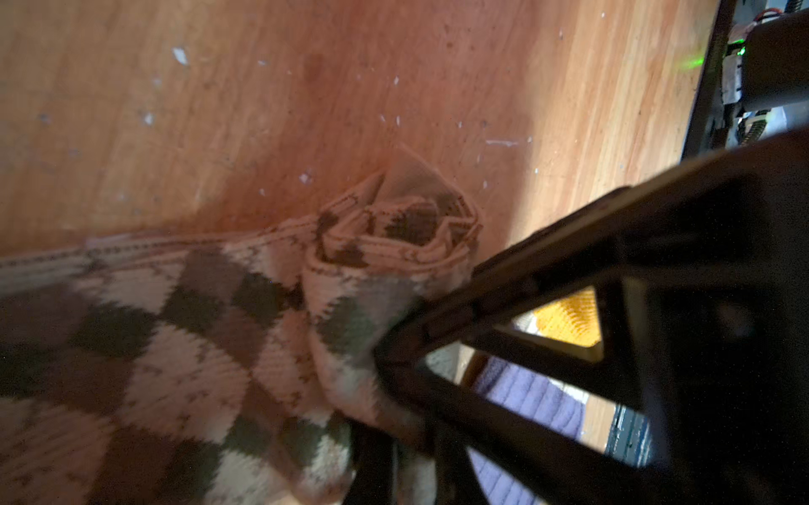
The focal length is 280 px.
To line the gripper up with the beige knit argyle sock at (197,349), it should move five centimetres left and three centimetres up.
